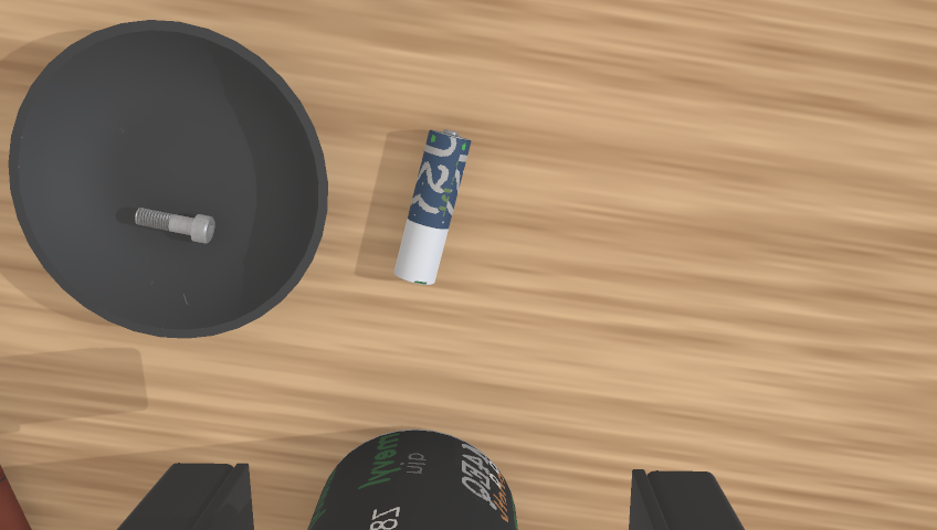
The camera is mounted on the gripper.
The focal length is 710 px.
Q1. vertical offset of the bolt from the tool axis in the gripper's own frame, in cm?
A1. 4.0 cm up

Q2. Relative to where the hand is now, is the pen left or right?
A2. Left

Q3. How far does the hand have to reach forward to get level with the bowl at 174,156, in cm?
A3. 10.8 cm

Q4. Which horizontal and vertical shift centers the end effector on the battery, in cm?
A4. 0.9 cm to the left, 4.6 cm up

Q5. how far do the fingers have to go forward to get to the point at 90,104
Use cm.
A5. 10.2 cm

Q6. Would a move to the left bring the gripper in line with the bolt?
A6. Yes

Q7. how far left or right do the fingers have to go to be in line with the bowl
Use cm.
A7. 9.6 cm to the left

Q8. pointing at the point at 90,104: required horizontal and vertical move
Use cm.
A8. 11.9 cm to the left, 7.9 cm up

